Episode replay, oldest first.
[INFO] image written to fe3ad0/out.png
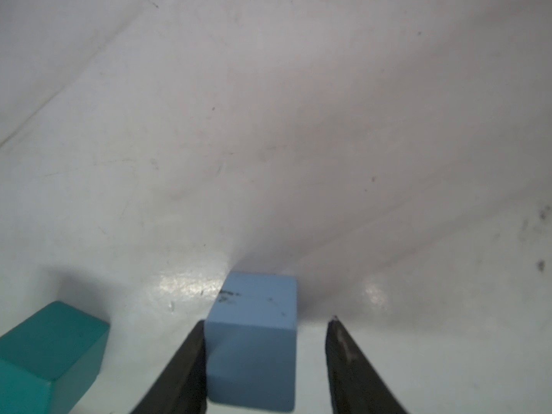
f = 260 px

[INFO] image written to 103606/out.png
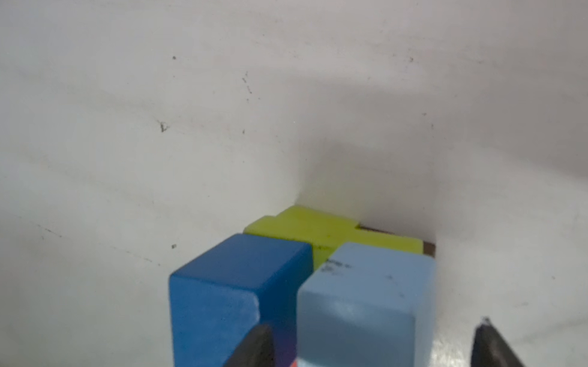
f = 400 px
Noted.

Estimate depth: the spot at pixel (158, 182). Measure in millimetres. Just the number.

205

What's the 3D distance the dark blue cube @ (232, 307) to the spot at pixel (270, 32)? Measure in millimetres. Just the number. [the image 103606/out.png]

97

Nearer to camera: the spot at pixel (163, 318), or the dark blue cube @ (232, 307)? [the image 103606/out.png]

dark blue cube @ (232, 307)

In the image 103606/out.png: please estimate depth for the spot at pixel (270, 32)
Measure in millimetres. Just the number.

159

